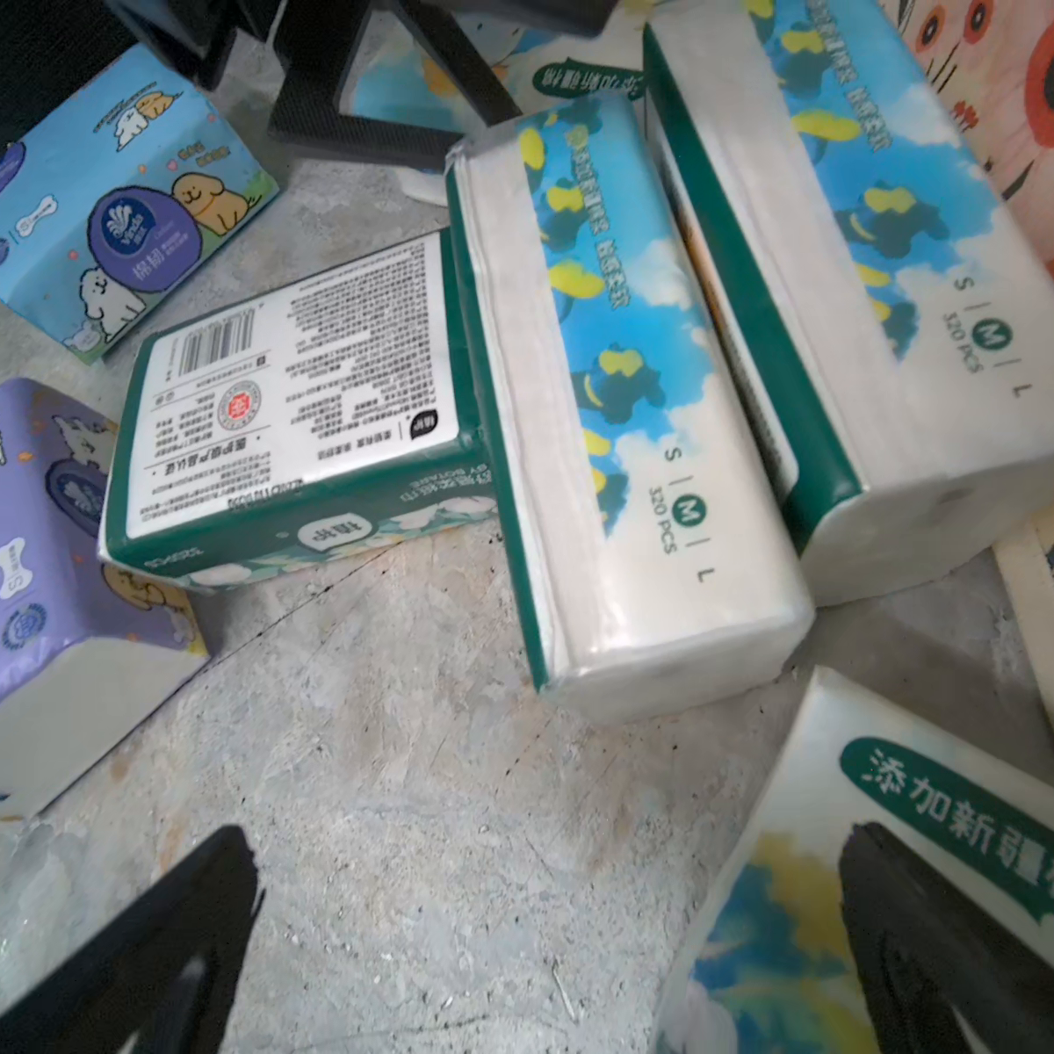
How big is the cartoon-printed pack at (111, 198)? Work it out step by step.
Physical size ~ 12.7 cm
Edges: (3, 299), (212, 105)
Size in pixels = sqrt((212 - 3)**2 + (299 - 105)**2) = 285 px
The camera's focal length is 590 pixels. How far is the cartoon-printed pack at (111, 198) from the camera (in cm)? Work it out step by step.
Depth = focal length * physical size / size in pixels = 590 * 12.7 / 285 = 26.3 cm
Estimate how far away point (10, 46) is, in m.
0.35
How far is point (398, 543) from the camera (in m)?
0.23
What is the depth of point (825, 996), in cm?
10.8
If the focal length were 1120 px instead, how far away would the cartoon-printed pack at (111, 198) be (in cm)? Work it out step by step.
Depth = focal length * physical size / size in pixels = 1120 * 12.7 / 285 = 49.9 cm
